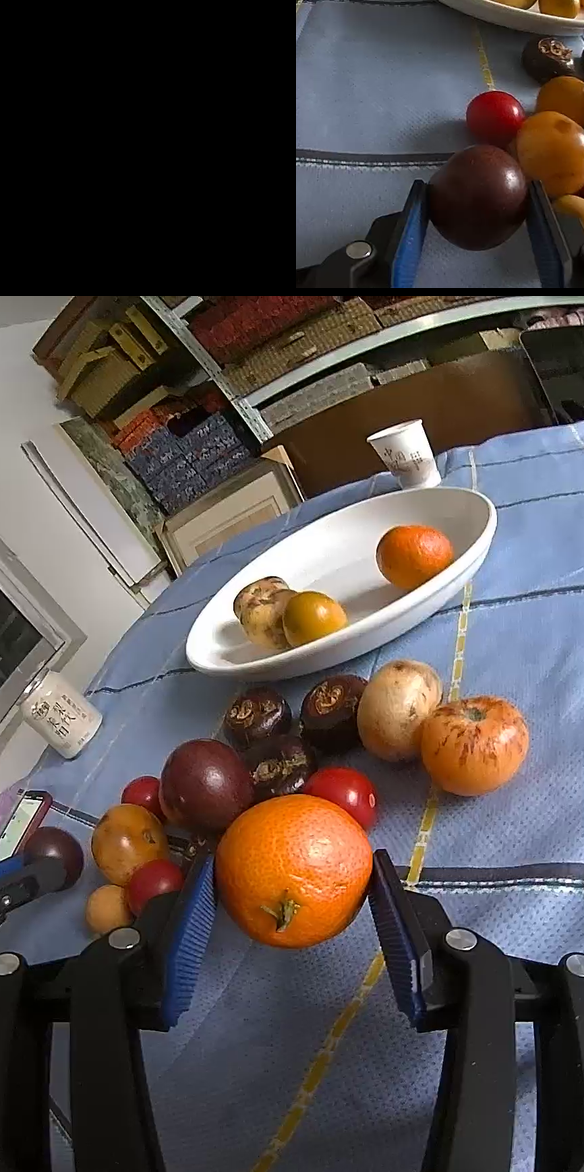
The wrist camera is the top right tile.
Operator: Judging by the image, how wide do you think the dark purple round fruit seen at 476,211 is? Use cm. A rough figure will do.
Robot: 4 centimeters
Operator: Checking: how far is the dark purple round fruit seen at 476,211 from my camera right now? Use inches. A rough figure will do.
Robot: 4 inches
